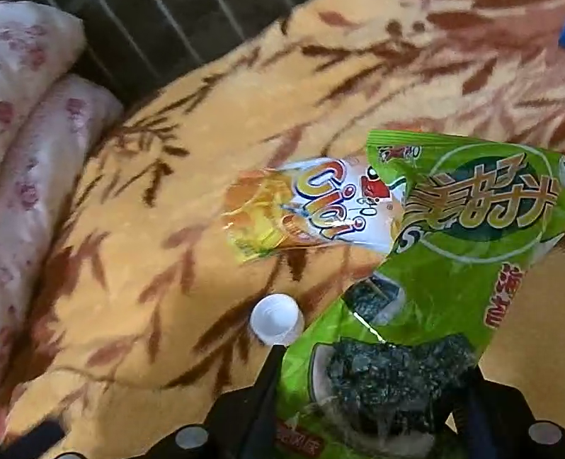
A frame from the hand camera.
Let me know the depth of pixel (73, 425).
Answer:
30.2 cm
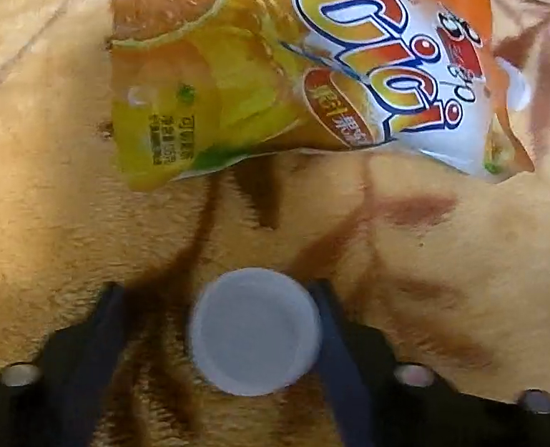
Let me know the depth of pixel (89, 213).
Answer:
12.1 cm
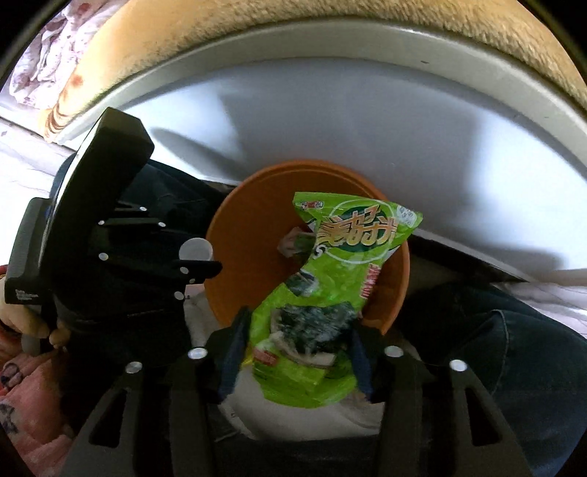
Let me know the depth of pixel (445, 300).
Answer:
31.4 cm
